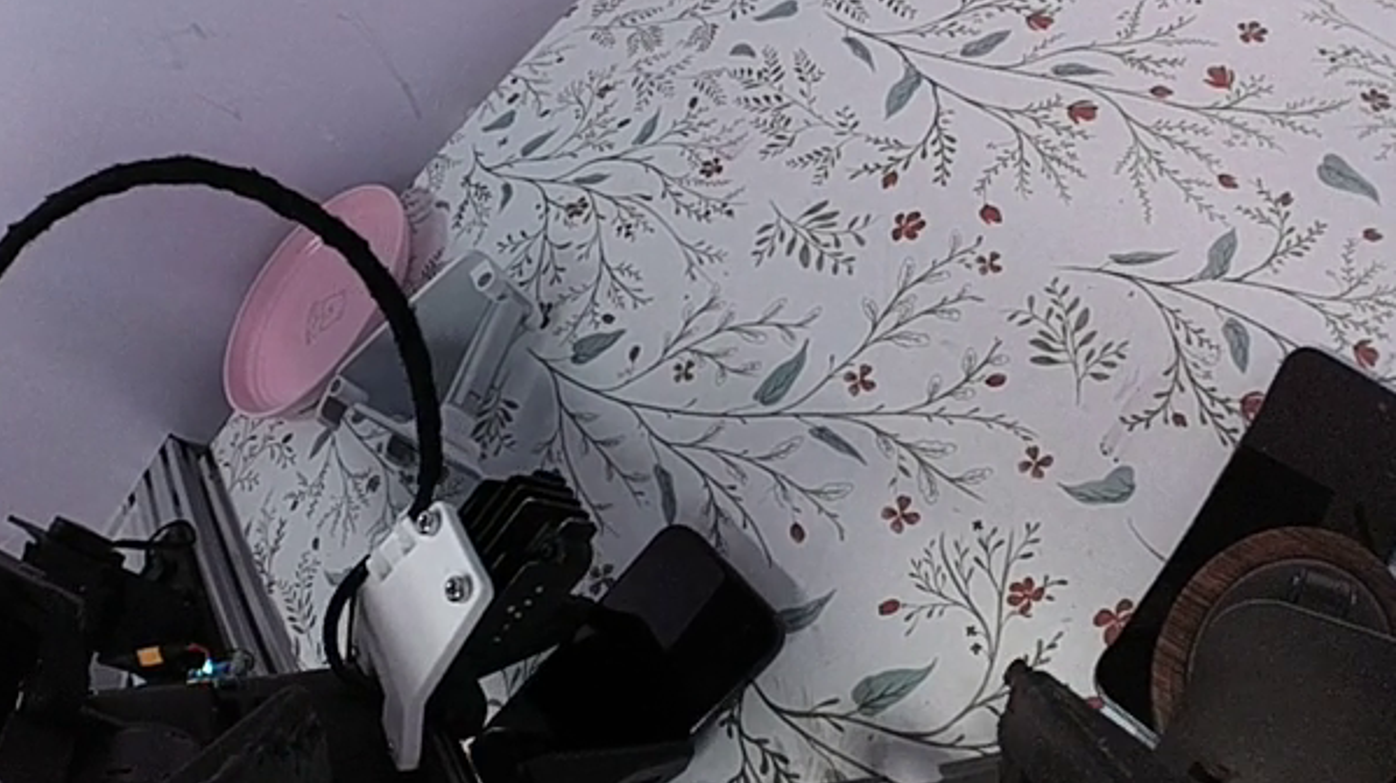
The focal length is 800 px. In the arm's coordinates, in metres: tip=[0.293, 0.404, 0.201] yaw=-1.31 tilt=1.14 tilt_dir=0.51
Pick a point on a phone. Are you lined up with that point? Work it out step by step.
Phone: at (1315, 457)
Going straight down, the gripper lands at: (924, 774)
Error right in the picture ≈ 0.153 m
Error up in the picture ≈ 0.068 m
Picture right, in the arm's axes = (cos(yaw), sin(yaw)) = (cos(-1.31), sin(-1.31)) = (0.258, -0.966)
Picture up, in the arm's axes = (-sin(yaw), cos(yaw)) = (0.966, 0.258)
Move = error right × picture right + error up × picture up = 0.153 × (0.258, -0.966) + 0.068 × (0.966, 0.258) = (0.105, -0.130) m
Goal = tip + move = (0.293, 0.404) + (0.105, -0.130) = (0.398, 0.274) m
Distance to move = √(0.105² + (-0.130)²) = 0.167 m
Lined up (within 0.02 m)? 0.167 ≥ 0.02, so no
